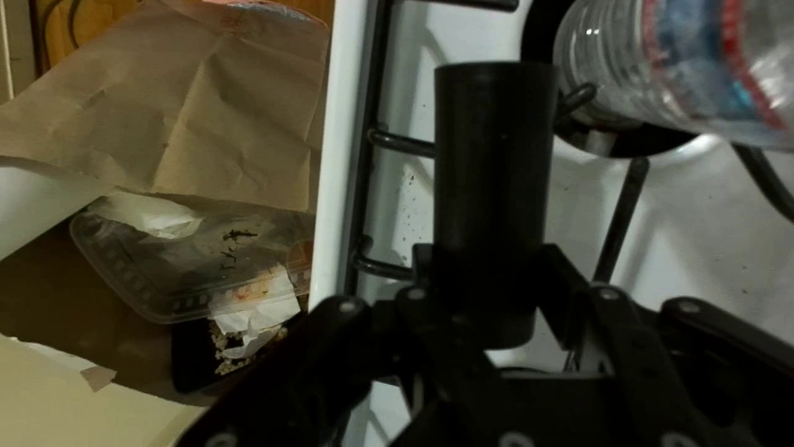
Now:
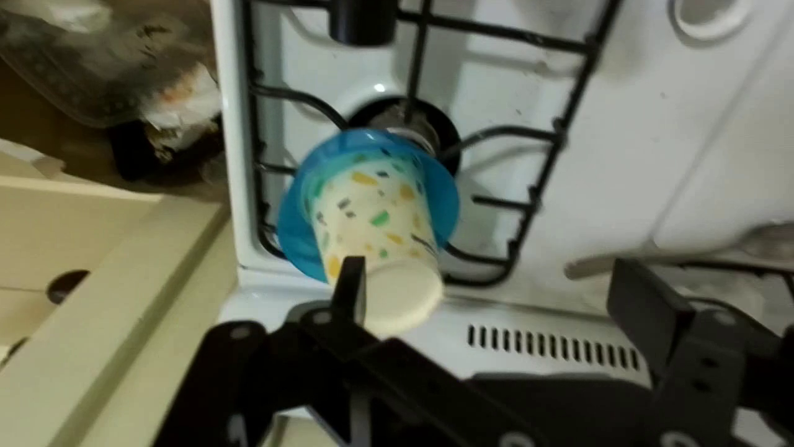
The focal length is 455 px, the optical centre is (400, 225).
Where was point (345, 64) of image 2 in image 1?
hidden
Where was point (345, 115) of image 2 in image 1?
hidden
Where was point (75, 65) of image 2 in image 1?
[155, 261]
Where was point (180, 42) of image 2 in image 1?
[264, 241]
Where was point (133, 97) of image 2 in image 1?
[205, 294]
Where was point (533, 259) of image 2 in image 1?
out of view
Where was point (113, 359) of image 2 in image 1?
out of view
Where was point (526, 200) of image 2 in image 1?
out of view
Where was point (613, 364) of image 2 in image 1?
out of view
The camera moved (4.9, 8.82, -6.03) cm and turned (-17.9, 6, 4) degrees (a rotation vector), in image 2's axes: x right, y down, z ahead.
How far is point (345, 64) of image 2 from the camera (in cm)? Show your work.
Match in image 1: hidden, so can't triangulate
Depth ≈ 33.0 cm
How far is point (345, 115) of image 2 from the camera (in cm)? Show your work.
Match in image 1: hidden, so can't triangulate
Depth ≈ 35.3 cm
